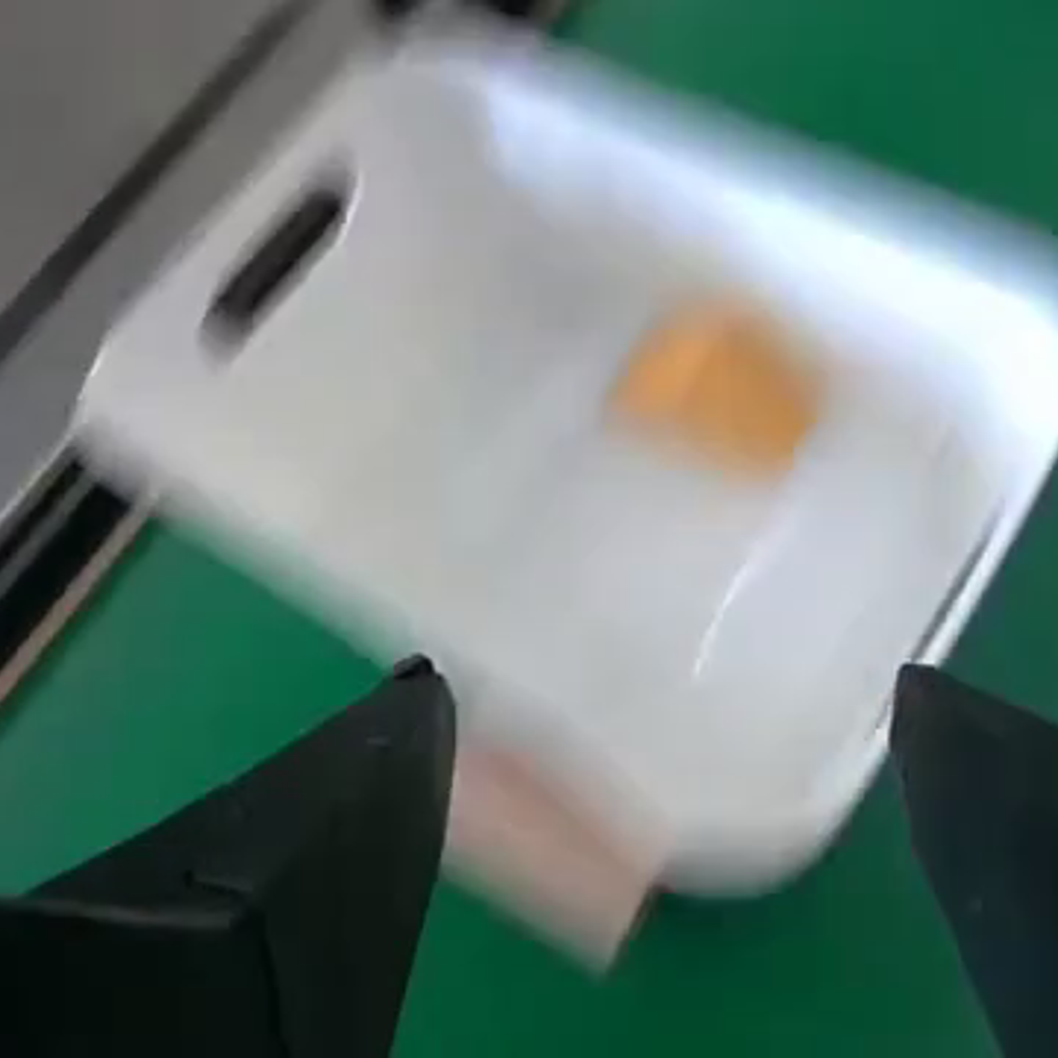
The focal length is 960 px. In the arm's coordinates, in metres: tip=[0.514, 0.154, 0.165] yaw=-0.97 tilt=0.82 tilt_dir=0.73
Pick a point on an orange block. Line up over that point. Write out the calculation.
Orange block: at (715, 383)
Where the gripper would land: (709, 855)
Error right in the image ~ 0.008 m
Error up in the image ~ 0.117 m
Image right, in the arm's axes = (cos(yaw), sin(yaw)) = (cos(-0.97), sin(-0.97)) = (0.565, -0.825)
Image up, in the arm's axes = (-sin(yaw), cos(yaw)) = (0.825, 0.565)
Move = error right * image right + error up * image up = 0.008 * (0.565, -0.825) + 0.117 * (0.825, 0.565) = (0.101, 0.060) m
Target = tip + move = (0.514, 0.154) + (0.101, 0.060) = (0.615, 0.214) m
Length of the move = sqrt(0.101**2 + 0.060**2) = 0.117 m
Lined up to begin with (within 0.02 m)? 0.117 >= 0.02, so no
